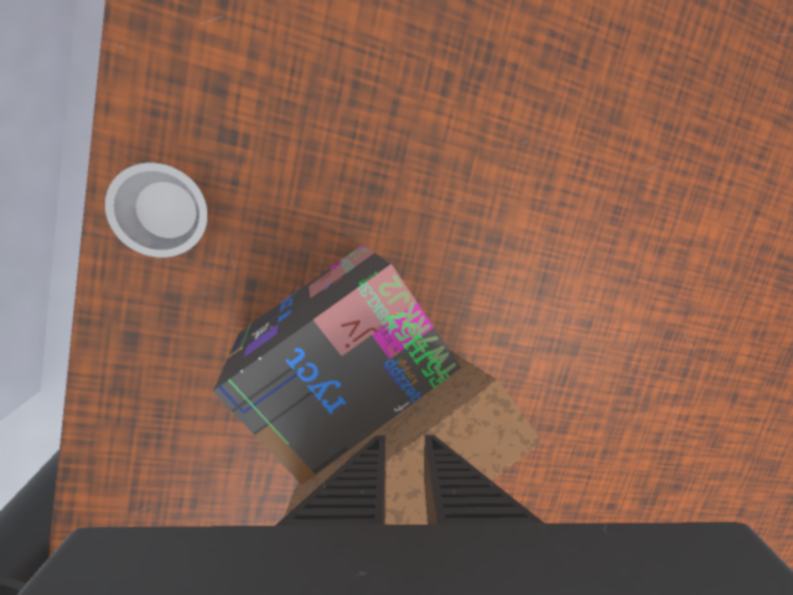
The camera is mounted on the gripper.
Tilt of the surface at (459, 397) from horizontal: 74°
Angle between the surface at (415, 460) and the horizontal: 17°
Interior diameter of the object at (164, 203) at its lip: 2 inches
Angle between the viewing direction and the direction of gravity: 18°
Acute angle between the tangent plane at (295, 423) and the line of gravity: 90°
